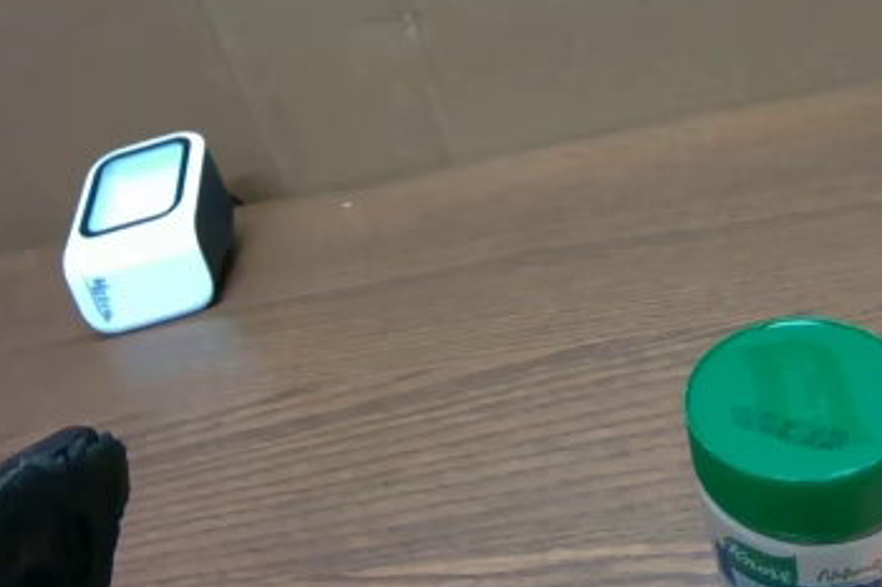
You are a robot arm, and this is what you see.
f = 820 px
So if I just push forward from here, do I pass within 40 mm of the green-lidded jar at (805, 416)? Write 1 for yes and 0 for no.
0
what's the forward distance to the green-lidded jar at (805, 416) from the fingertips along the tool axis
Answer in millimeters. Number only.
105
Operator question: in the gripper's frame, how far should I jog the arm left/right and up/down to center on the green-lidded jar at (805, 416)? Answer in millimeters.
right 71; down 82
